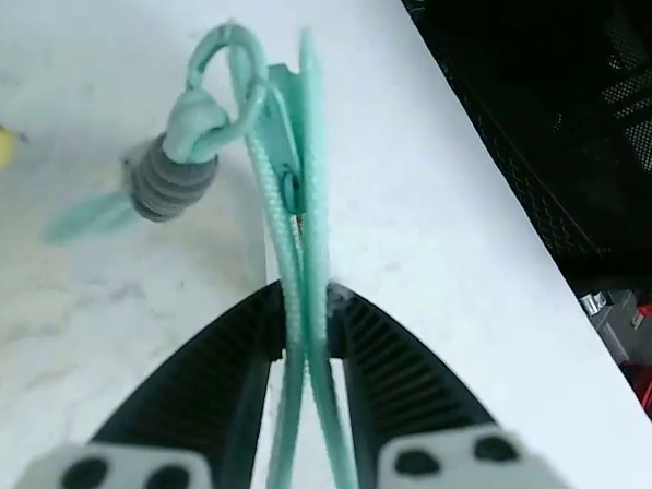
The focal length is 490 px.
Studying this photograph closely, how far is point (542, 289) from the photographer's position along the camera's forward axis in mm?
471

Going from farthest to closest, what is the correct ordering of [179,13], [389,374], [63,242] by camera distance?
[179,13] → [63,242] → [389,374]

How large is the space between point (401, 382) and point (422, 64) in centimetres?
45.4

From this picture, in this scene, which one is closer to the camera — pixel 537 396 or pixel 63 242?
pixel 63 242

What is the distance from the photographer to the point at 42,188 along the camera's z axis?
290 millimetres

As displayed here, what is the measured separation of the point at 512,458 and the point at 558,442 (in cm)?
41.0

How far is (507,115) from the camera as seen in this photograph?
2.032 feet

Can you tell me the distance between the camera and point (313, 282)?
0.13 meters

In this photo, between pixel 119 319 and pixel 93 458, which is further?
pixel 119 319

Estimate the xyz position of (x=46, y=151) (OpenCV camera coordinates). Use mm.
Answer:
(-165, -55, 298)

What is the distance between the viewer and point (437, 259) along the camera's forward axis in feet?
1.37

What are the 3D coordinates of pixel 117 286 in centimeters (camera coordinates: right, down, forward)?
(-12.1, 2.4, 29.2)

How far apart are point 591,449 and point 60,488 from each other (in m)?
0.48

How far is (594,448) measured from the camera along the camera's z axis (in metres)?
0.44

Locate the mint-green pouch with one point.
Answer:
(293,134)

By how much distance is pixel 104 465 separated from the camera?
75 millimetres

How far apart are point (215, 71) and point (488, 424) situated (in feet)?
1.14

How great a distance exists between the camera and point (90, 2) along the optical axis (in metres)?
0.34
